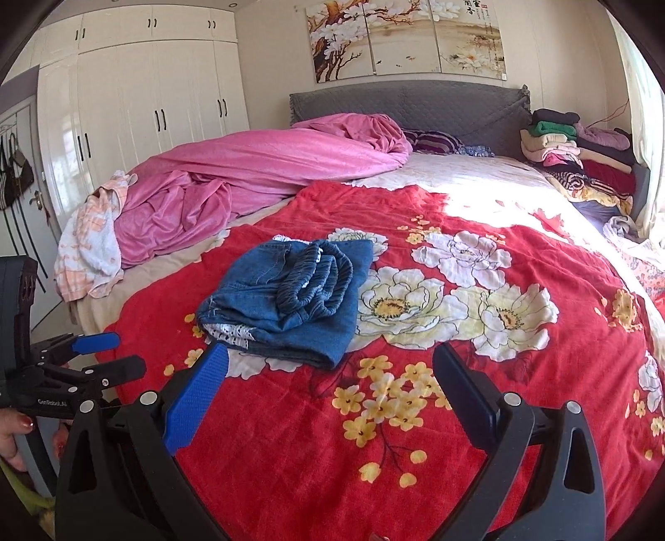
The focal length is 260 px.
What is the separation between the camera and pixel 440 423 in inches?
6.67

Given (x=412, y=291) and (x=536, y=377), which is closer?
(x=536, y=377)

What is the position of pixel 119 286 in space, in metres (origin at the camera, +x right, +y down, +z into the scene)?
(-0.487, 0.030, 0.441)

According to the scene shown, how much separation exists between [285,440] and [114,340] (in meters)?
0.209

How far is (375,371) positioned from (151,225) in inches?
26.54

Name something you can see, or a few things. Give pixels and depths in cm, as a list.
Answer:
- red floral blanket (443,457): 14.4 cm
- crumpled pink blanket (233,179): 69.9 cm
- grey headboard (416,108): 166.3 cm

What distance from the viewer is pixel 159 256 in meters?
0.562

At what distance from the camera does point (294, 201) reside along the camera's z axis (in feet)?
2.278

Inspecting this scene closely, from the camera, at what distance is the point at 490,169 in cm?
104.0

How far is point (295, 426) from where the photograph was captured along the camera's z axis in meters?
0.191

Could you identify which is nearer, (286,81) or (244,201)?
(244,201)

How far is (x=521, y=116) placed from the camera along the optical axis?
49.50 inches

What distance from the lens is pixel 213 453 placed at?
0.553 feet

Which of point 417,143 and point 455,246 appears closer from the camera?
point 455,246

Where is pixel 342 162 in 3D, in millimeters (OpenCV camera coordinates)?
(45, -396, 855)

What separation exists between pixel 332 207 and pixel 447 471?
0.609m

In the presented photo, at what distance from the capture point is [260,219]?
62.0 centimetres

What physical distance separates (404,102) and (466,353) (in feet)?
7.018
